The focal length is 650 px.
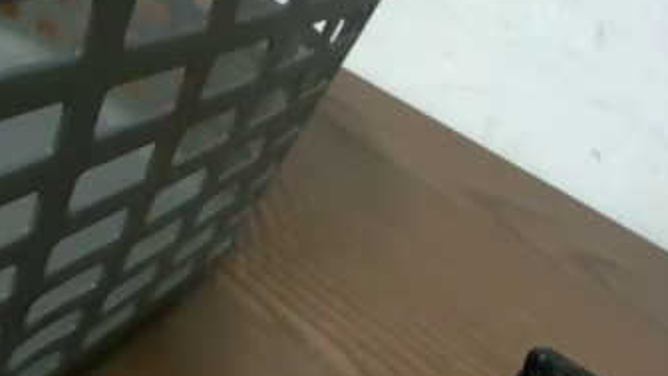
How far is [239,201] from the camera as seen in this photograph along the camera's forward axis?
261mm

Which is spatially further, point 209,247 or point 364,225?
point 364,225

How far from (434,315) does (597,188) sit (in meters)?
0.281

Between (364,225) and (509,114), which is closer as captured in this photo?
(364,225)

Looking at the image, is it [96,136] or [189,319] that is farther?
[189,319]

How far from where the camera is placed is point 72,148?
0.402ft

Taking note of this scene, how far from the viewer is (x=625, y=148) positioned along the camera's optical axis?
586 millimetres

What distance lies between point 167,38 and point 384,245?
31.9cm

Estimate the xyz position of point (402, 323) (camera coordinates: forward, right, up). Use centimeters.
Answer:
(38.0, 3.7, -7.6)

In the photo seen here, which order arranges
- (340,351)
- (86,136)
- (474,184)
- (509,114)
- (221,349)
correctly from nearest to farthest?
(86,136), (221,349), (340,351), (474,184), (509,114)

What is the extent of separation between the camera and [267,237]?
0.388 meters

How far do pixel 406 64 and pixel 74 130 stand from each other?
530 millimetres

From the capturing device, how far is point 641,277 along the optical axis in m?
0.538

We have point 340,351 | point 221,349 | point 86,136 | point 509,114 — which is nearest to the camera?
point 86,136

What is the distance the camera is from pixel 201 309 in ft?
1.060

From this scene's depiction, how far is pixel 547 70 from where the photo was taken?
22.94 inches

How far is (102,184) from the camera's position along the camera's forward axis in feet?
0.499

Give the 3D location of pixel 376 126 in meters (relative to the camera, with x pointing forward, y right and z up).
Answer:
(0.568, 0.034, 0.054)

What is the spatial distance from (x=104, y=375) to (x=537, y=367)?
0.736 feet

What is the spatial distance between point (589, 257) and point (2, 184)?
19.29 inches

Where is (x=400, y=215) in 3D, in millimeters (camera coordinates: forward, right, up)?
(469, 45, -19)

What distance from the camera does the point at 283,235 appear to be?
15.61 inches

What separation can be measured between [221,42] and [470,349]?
11.33 inches
